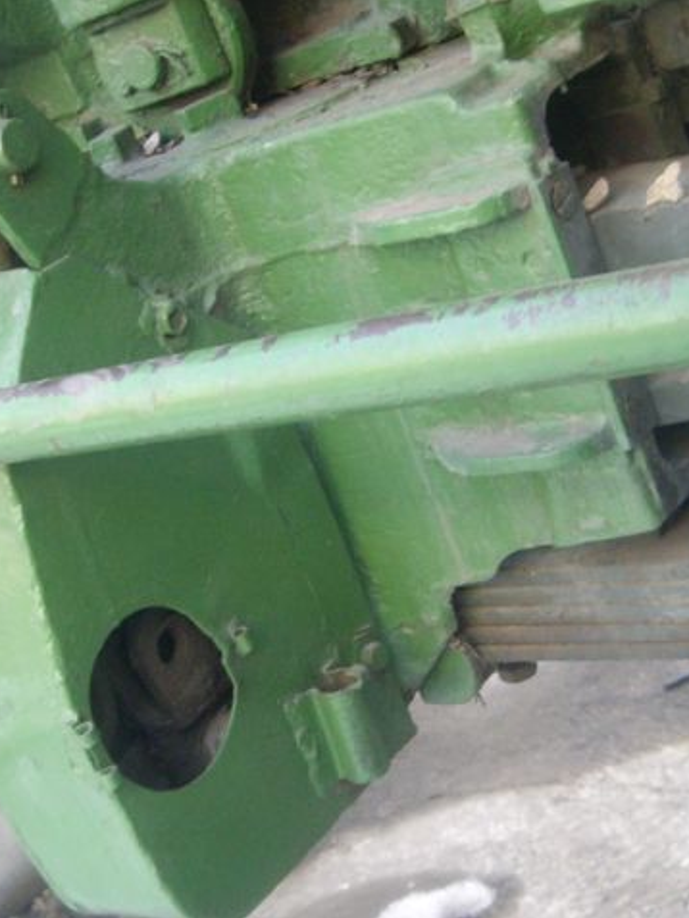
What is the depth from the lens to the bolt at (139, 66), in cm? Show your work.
Opposite edges: (137, 42), (137, 93)
Real span across the view ≈ 3.1 cm
Apparent span = 93 − 42 = 51 px
Focal length ≈ 1690 px
Distance from the camera = focal length × real span / apparent span = 1690 × 3.1 / 51 = 102.7 cm
